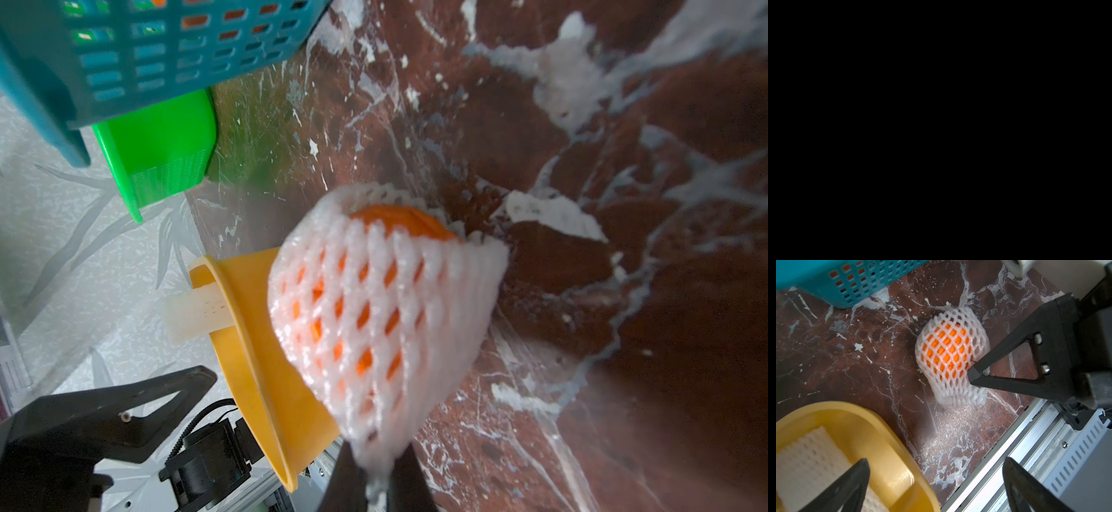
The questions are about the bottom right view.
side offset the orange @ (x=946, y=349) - 1.2 cm right
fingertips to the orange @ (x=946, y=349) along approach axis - 8.3 cm
